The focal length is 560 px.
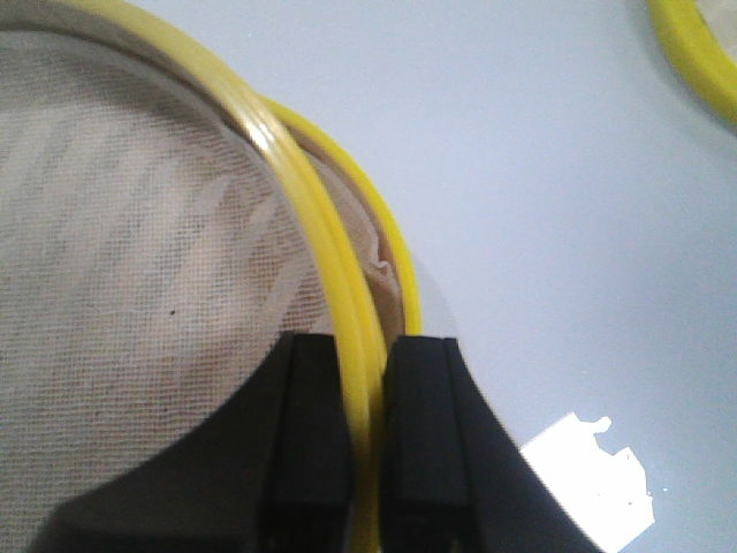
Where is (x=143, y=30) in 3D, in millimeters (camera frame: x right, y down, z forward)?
(-48, -47, 121)

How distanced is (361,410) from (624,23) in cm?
33.7

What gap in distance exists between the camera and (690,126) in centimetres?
32.9

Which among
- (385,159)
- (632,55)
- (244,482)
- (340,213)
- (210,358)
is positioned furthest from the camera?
(632,55)

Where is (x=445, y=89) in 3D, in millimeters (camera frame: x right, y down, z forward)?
(43, -92, 323)

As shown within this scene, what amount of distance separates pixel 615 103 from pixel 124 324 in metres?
0.294

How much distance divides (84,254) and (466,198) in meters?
0.204

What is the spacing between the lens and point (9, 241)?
0.497 feet

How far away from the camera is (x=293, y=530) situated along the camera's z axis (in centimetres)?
7.2

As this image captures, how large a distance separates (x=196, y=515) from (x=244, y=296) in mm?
84

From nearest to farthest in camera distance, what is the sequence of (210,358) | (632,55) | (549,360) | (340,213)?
(210,358), (340,213), (549,360), (632,55)

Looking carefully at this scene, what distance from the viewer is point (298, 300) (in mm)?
140

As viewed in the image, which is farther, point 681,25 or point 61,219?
point 681,25

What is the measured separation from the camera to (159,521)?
0.062 meters

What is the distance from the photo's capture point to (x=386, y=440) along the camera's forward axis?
0.090 metres

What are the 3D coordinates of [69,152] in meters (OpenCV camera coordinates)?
(-0.080, -0.026, 0.151)

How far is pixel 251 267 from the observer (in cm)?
14.5

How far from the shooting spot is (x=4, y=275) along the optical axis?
0.151 metres

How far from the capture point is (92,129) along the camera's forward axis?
0.149 m

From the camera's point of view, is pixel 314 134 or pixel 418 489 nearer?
pixel 418 489

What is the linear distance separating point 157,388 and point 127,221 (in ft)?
0.145

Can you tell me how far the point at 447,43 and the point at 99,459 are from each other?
11.05 inches
